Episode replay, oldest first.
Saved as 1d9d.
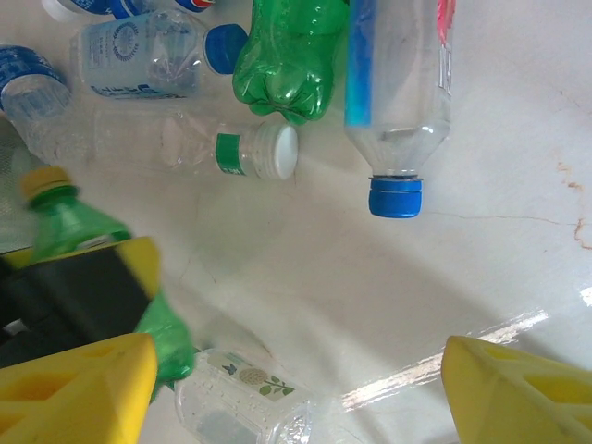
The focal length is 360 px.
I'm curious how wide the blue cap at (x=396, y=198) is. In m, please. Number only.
0.029
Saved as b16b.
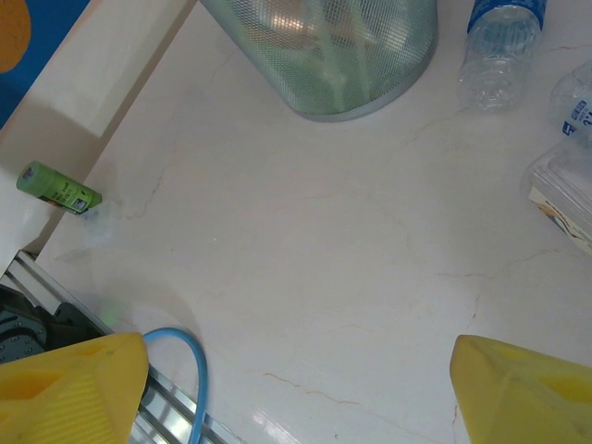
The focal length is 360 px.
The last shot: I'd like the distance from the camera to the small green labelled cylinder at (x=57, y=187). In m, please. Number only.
0.543
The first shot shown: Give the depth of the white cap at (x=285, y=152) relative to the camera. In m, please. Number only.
0.251
